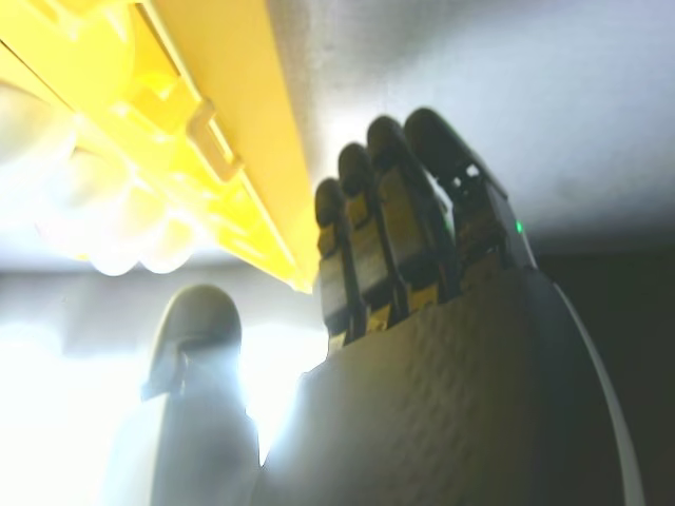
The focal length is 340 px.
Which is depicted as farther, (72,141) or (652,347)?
(652,347)

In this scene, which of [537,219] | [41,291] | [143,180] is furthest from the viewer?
[41,291]

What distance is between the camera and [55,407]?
403mm

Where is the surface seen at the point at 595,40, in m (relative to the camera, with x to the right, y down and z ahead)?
(0.097, -0.090, 0.136)

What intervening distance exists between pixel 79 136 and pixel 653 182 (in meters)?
0.360

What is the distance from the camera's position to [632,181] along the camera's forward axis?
0.824 feet

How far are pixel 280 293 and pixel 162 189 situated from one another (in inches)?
9.84

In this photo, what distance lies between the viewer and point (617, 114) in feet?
0.587

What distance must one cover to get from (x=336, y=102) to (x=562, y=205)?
0.728 feet

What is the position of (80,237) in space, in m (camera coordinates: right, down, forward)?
(-0.161, -0.015, 0.198)

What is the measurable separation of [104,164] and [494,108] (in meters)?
0.197

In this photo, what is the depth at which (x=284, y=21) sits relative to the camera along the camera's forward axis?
127mm

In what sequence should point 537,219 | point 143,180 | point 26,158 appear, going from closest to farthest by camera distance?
point 26,158
point 143,180
point 537,219

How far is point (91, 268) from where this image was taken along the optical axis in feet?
1.385

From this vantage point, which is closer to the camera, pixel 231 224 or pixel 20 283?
pixel 231 224

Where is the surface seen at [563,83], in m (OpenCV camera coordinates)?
(0.096, -0.084, 0.158)

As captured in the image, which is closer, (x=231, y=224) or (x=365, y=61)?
(x=365, y=61)

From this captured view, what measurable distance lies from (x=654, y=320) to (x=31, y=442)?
0.745 m

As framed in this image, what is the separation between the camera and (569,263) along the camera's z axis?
1.398 feet

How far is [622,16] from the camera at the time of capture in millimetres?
125

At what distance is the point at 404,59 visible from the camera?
145 millimetres

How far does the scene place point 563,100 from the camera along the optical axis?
0.170 meters

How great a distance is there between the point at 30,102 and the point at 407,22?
14.7 centimetres
